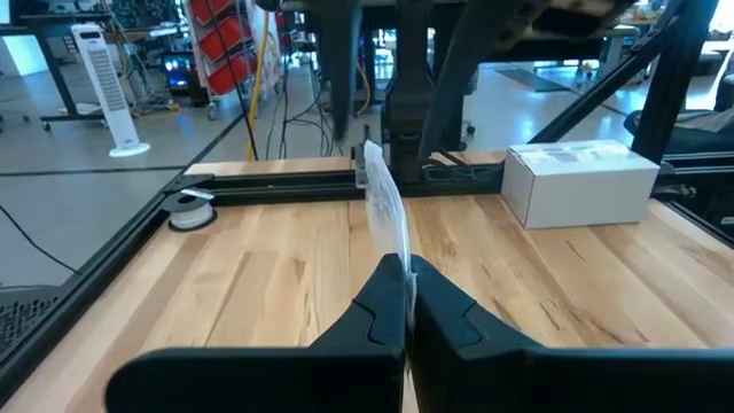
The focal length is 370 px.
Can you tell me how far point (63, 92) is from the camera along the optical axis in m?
3.472

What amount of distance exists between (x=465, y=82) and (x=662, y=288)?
0.374 m

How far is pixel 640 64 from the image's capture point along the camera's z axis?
0.494 m

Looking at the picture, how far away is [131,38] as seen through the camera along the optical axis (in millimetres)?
3600

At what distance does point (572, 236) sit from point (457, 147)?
0.506 meters

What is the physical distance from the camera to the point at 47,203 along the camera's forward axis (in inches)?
90.71

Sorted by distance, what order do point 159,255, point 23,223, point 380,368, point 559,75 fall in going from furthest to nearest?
1. point 559,75
2. point 23,223
3. point 159,255
4. point 380,368

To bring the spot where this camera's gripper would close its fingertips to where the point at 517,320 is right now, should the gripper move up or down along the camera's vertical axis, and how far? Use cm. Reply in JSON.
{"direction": "down", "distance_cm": 8.5}

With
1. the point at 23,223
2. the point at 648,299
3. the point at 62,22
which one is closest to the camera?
the point at 648,299

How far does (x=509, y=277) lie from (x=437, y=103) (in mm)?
304

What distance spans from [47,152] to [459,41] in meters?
4.137

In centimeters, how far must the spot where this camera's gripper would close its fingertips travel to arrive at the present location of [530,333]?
28.0

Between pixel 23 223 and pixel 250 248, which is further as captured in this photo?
pixel 23 223

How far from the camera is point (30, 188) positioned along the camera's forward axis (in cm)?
250.3

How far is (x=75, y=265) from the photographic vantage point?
172.6 centimetres

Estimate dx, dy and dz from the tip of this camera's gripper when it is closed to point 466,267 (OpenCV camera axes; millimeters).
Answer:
(99, 46, 311)

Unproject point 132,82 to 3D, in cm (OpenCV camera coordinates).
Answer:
(-249.9, -134.9, 387.1)

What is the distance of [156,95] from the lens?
3.983 m

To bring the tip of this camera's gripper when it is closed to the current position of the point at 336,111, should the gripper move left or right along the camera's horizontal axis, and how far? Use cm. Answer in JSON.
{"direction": "left", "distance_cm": 2.4}

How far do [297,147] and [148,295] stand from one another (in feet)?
8.146

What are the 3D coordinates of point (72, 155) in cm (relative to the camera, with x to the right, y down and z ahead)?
(-246.6, -45.5, 304.9)

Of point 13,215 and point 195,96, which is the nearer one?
point 13,215

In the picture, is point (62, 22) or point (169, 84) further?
point (169, 84)

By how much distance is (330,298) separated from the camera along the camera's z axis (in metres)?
0.385

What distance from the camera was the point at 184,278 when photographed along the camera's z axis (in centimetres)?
42.2

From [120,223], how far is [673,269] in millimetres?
2383

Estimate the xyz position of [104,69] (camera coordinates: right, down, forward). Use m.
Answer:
(-2.033, -1.080, 2.818)
